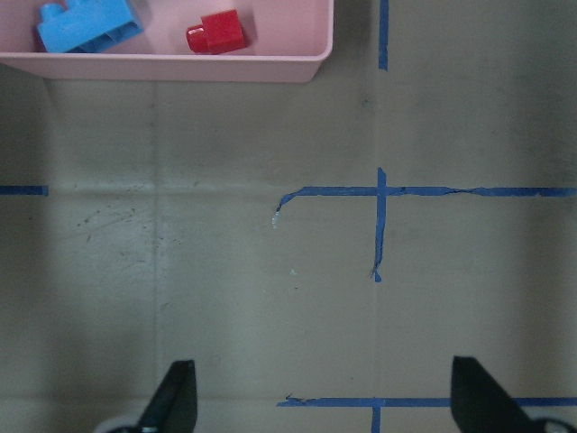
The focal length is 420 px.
### What's the camera's distance to the point at (435, 179) in cm? Return JSON.
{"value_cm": 46.8}

### How far is the point at (353, 158) from me, looking through this camera in cm? Return JSON.
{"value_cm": 46.7}

### how far between the point at (518, 250) and the point at (353, 158)
In cm, please. Return JSON.
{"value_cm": 21.3}

### How far away does the point at (539, 185) sit from the point where this was shot in cm? Return JSON.
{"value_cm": 46.9}

